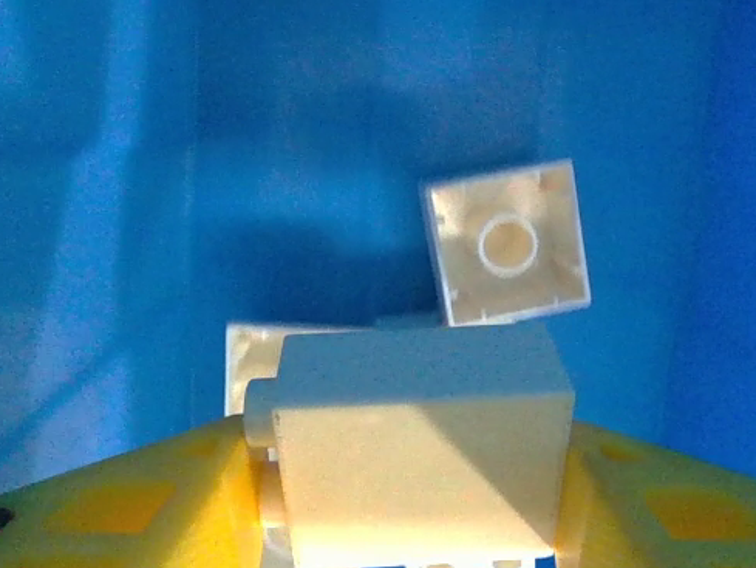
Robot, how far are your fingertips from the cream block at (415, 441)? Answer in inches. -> 0.5
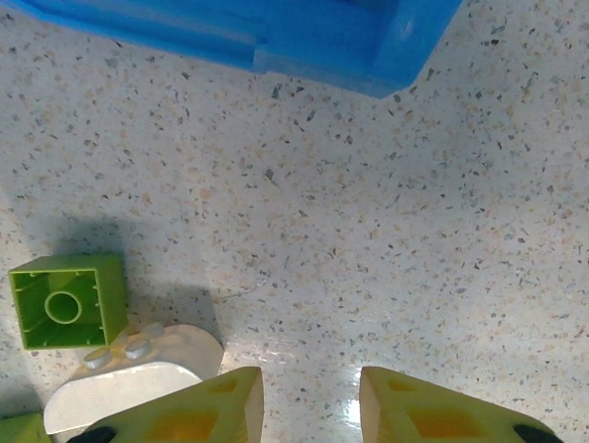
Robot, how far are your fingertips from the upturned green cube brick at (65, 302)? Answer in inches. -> 4.3
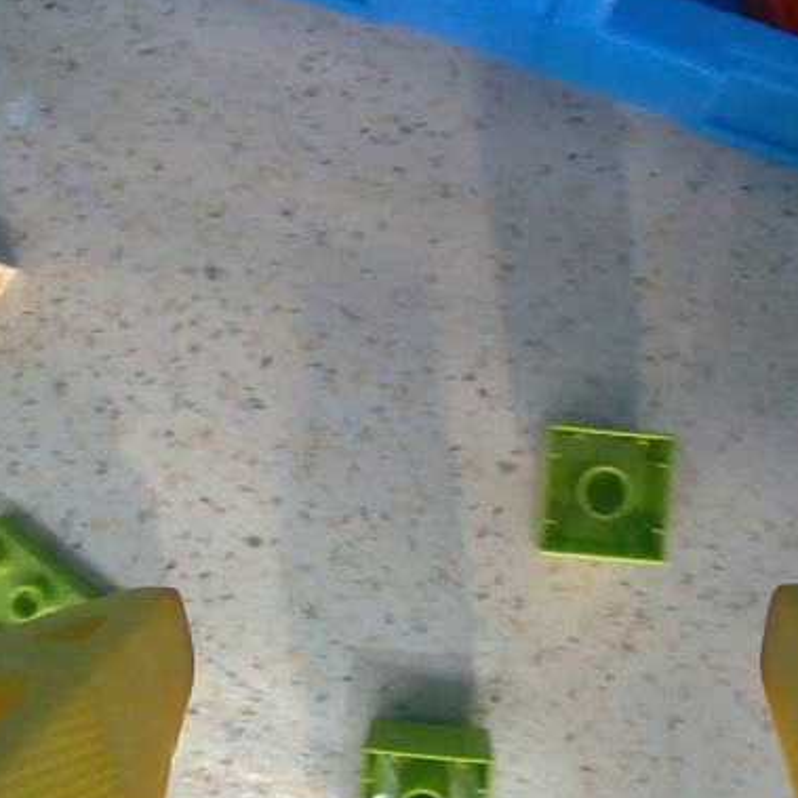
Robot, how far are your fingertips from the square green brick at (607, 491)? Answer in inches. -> 4.6
